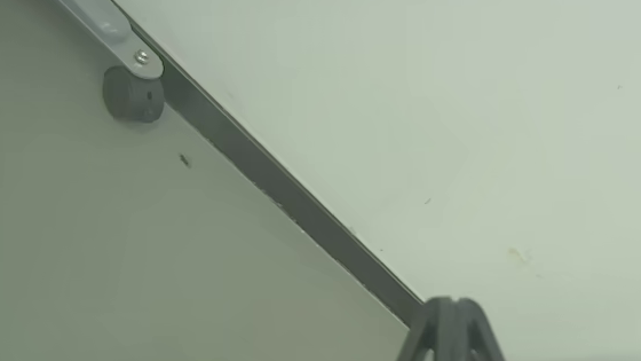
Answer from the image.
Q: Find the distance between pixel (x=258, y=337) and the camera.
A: 625 mm
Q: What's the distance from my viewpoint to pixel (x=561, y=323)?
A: 682 mm
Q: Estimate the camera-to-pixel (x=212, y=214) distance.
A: 689 mm
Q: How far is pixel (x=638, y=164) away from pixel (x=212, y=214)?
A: 481 mm
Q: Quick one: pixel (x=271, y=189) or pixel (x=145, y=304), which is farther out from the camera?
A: Pixel (x=271, y=189)
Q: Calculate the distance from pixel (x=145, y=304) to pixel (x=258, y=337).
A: 122 mm
